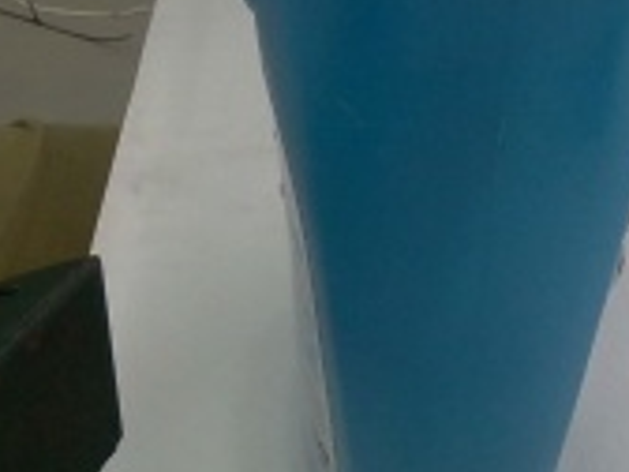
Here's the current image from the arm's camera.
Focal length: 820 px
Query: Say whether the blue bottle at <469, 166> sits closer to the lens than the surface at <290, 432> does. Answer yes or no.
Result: Yes.
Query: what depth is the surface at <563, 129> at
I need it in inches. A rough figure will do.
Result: Around 3in.
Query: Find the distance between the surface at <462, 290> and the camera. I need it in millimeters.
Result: Approximately 88mm.
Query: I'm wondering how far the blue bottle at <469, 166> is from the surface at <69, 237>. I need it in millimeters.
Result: Roughly 326mm.
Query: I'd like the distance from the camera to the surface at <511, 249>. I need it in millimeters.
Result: 84mm.
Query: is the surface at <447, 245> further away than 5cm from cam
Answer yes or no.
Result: Yes.
